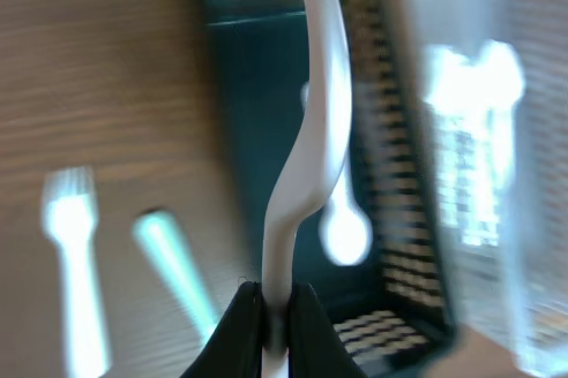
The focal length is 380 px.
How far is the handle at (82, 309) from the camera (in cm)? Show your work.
Actual size: about 2.8 cm
Edges: (63, 311), (101, 308)
Size in pixels = sqrt((101 - 63)^2 + (311 - 308)^2) = 38 px
Depth = focal length * actual size / size in pixels = 380 * 2.8 / 38 = 28.0 cm
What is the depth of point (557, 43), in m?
0.39
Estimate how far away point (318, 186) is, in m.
0.08
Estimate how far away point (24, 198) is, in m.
0.28
